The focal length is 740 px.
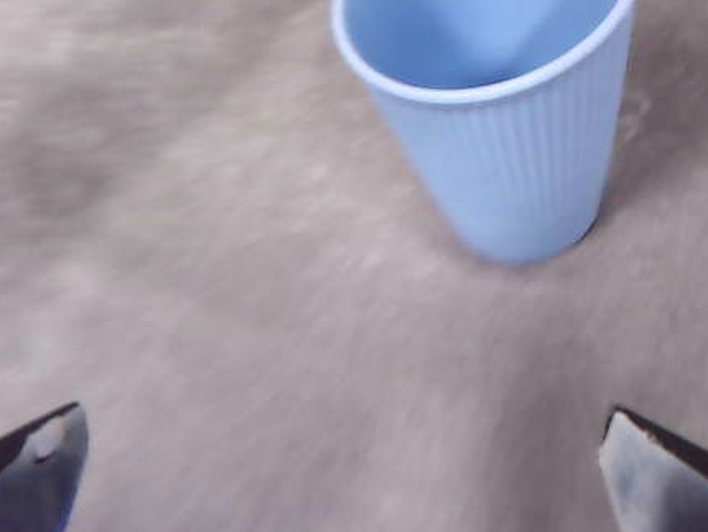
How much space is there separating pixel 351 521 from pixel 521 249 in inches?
4.34

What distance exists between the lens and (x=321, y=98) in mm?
349

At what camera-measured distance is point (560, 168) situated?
21.8 centimetres

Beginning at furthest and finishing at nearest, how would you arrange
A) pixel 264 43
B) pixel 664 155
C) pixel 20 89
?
pixel 20 89 > pixel 264 43 > pixel 664 155

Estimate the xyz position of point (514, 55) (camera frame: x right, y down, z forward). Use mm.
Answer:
(56, -73, 260)

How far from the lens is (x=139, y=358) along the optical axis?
30.6 centimetres

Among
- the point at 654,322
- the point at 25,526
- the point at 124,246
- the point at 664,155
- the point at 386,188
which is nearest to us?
the point at 25,526

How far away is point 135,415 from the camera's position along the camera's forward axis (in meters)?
0.292

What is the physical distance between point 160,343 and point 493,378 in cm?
13.8

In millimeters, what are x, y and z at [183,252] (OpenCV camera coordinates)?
(-75, -6, 327)

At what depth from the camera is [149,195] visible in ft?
1.153

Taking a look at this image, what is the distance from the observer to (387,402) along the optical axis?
0.263 metres

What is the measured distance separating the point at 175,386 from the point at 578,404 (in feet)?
0.503

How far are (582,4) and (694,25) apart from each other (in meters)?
0.107

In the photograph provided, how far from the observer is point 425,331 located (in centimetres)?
27.3

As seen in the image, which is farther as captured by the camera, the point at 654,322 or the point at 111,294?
the point at 111,294

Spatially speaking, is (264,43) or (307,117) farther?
(264,43)

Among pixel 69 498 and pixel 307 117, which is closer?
pixel 69 498

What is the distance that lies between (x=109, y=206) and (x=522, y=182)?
8.46 inches

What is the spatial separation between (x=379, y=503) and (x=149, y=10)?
31.1cm

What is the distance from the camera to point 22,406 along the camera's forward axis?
1.022ft

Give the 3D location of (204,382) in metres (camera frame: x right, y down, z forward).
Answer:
(-0.059, 0.046, 0.290)

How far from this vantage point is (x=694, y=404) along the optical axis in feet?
0.761
